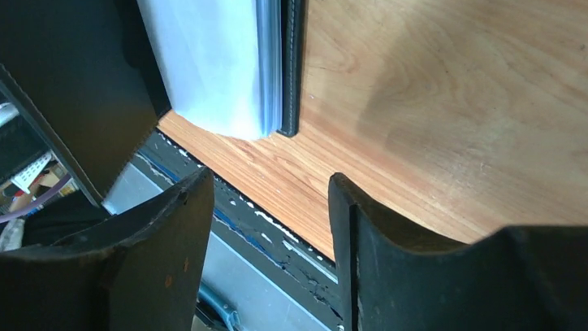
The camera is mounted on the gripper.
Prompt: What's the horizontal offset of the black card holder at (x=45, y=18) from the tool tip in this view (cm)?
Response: 7.6 centimetres to the left.

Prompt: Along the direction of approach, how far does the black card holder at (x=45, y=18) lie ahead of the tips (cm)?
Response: Roughly 2.3 centimetres.

